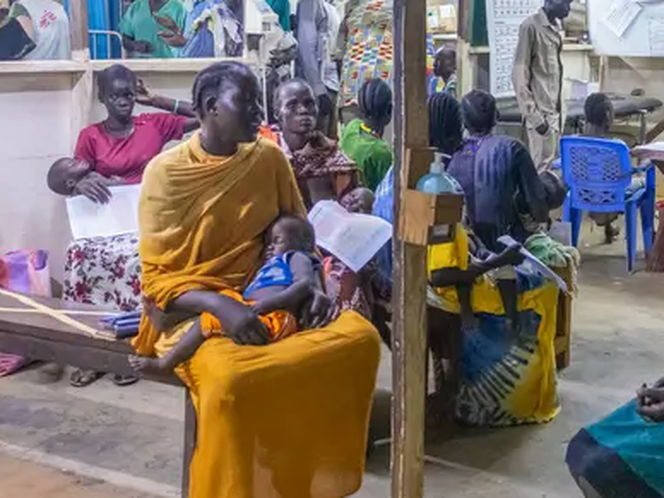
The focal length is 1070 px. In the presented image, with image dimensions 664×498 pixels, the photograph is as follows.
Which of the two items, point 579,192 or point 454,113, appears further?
point 579,192

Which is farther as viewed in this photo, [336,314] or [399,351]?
[336,314]

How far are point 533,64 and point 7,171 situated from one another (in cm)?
402

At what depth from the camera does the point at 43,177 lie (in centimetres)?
629

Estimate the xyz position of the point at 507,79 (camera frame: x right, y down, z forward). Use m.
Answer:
(1.75, -1.69, 10.47)

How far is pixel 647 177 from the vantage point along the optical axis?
789 centimetres

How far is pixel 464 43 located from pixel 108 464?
4756 millimetres

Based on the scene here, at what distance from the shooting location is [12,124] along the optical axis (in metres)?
6.14

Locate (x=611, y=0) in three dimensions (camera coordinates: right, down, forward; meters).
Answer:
(2.77, -2.46, 10.23)

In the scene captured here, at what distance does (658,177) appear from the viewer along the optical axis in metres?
8.43

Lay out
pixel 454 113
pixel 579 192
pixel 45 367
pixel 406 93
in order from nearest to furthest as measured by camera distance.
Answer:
pixel 406 93, pixel 454 113, pixel 45 367, pixel 579 192

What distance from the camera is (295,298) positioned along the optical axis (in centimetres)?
377

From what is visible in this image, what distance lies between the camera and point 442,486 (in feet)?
13.9

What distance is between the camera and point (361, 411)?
3.84 m

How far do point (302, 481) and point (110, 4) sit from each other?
5.75 m

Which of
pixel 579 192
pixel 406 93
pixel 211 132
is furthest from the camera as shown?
pixel 579 192

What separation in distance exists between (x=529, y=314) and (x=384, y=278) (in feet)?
2.14

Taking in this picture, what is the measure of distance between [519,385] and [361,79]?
10.1 ft

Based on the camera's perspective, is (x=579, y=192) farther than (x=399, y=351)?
Yes

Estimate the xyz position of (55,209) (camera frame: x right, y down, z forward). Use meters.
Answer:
(-1.55, -0.24, 6.41)

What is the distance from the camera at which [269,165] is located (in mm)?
4018

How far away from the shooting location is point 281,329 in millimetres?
3809

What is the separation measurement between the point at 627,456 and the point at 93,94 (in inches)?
175
